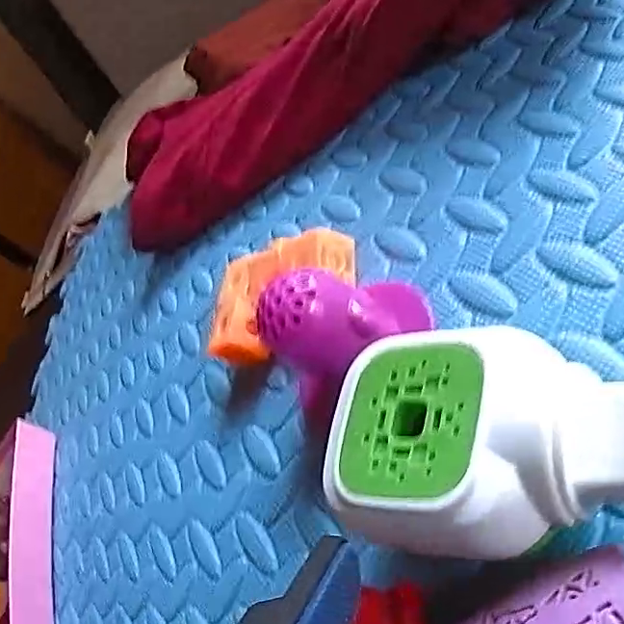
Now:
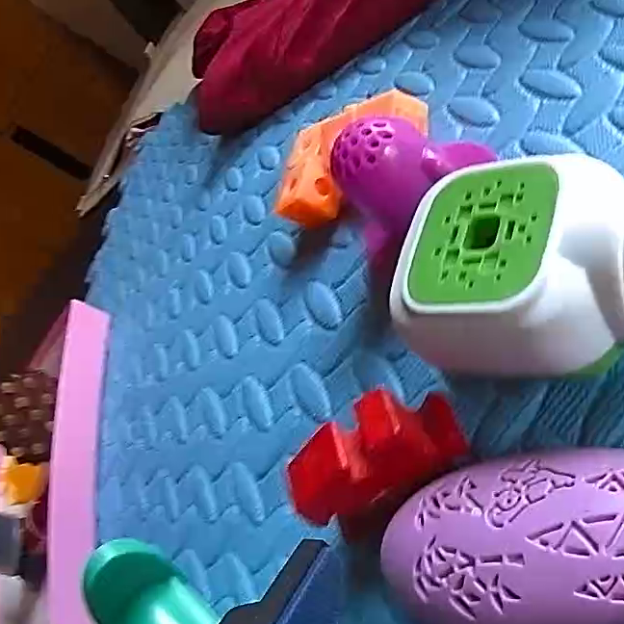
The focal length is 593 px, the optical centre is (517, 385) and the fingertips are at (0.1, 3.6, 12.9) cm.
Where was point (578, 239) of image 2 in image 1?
[506, 434]
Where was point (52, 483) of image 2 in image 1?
[11, 613]
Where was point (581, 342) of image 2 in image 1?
[516, 532]
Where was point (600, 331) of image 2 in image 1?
[534, 521]
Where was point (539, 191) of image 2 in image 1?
[465, 375]
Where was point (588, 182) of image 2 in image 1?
[514, 362]
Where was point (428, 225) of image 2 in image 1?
[355, 406]
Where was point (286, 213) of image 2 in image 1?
[219, 353]
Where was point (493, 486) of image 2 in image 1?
out of view
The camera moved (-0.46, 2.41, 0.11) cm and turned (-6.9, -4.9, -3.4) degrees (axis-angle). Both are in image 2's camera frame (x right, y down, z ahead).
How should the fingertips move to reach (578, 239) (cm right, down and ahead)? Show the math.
In image 1: (506, 434)
Lens distortion: small
Corrected for the turn = (506, 434) rotated by (6.9, 4.9, 3.4) degrees = (556, 363)
Disparity in y = 363 − 239 = 124 px
Pixels from centre = 363 − 385 = -22 px
Depth = (focal length × move down − pixels from centre × move ahead) / disparity = (593 × 2.41 − (-22) × 0.11) / 124 = (1429.13 − (-2.42)) / 124 = 1431.55 / 124 = 11.5 cm
Right of the camera = (x − centre x) × depth / focal length = (578 − 517) × 11.5 / 593 = 1.2 cm
Down from the camera = (y − centre y) × depth / focal length = (239 − 385) × 11.5 / 593 = -2.8 cm
From the fingertips = (right, down, depth) − fingertips = (1.2, -2.8, 11.5) − (0.1, 3.6, 12.9) = (1.1, -6.4, -1.4) cm
Between the fingers? no
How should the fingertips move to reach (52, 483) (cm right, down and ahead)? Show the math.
In image 1: (11, 613)
Lens distortion: too large to triangulate
Estimated depth ≈ 23.7 cm
Right of the camera ≈ -24.5 cm
Down from the camera ≈ 5.2 cm
From the fingertips = (right, down, depth) − fingertips = (-24.5, 5.2, 23.7) − (0.1, 3.6, 12.9) = (-24.6, 1.6, 10.8) cm
Between the fingers? no
